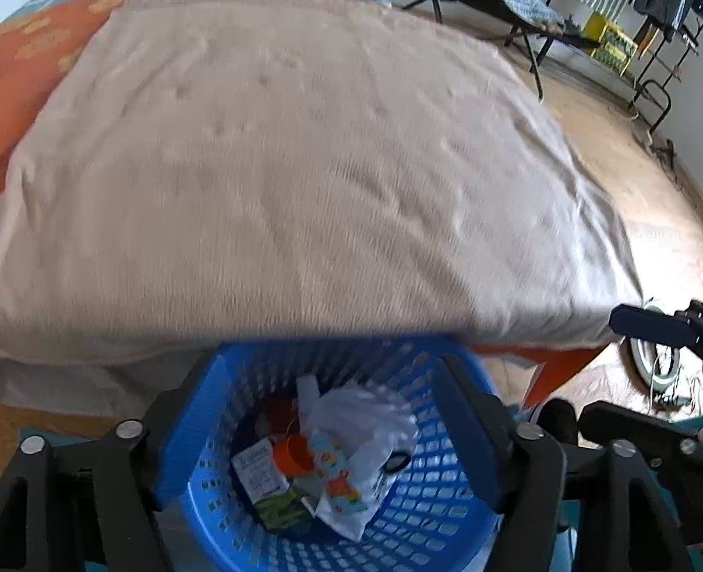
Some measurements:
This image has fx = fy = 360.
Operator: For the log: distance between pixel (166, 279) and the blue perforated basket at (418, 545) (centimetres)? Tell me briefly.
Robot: approx 29.6 cm
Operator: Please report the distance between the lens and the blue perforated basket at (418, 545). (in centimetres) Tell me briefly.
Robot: About 25.4 cm.
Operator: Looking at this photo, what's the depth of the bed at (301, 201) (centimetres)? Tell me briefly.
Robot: Close to 23.9 cm.
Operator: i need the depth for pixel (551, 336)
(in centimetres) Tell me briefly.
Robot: Around 30.7 cm.
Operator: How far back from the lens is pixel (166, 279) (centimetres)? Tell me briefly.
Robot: Maybe 19.0 cm.
